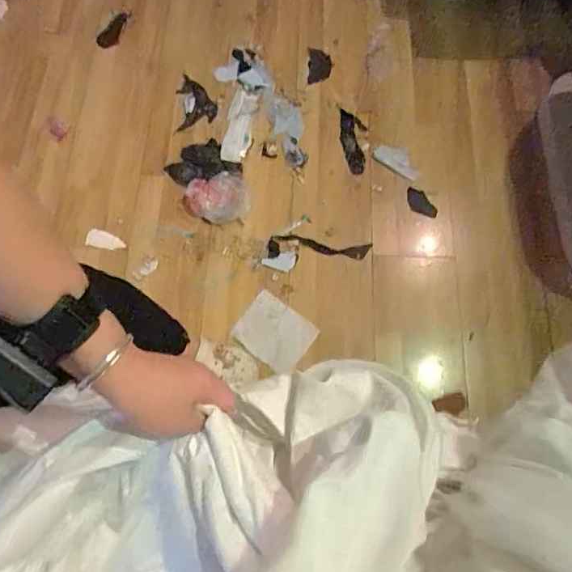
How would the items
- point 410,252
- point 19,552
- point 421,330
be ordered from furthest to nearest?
point 421,330
point 410,252
point 19,552

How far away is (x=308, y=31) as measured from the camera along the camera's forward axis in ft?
4.086

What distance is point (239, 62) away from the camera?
1281 millimetres

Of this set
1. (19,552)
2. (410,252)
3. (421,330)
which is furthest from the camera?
(421,330)

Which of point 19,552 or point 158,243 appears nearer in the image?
point 19,552

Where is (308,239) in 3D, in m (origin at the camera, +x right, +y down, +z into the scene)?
(0.058, -0.120, 1.228)

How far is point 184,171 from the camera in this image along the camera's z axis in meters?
1.240

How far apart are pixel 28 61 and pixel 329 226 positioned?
3.091 feet

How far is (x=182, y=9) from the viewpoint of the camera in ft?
4.093

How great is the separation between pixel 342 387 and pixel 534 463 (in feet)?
0.622

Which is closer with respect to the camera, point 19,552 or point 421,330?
point 19,552

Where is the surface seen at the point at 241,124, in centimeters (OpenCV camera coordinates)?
(-11.9, -43.2, 127.6)

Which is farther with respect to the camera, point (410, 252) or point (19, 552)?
point (410, 252)

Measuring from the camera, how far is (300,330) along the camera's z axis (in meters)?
1.136

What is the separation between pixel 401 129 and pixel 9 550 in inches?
53.35

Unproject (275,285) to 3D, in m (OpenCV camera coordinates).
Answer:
(-0.025, -0.003, 1.193)

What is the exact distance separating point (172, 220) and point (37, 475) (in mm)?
869

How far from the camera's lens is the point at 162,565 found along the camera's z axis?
0.471 meters

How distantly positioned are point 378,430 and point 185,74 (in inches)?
45.62

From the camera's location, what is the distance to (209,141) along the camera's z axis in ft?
4.137

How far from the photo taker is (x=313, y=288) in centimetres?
118.7

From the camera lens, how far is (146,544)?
0.479m

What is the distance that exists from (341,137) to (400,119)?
0.817 feet
